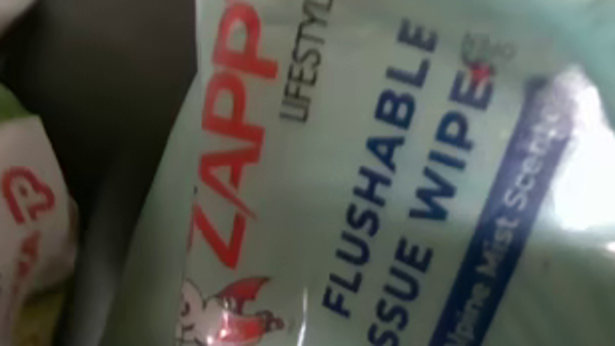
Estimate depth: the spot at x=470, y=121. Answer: 0.063 m.
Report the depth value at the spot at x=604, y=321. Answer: 0.064 m.
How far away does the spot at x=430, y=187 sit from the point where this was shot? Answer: 0.064 m.
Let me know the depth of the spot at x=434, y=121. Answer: 0.063 m.
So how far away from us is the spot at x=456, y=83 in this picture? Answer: 0.063 m.
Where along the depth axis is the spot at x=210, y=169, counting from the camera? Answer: 0.071 m.
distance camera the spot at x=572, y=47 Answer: 0.064 m.
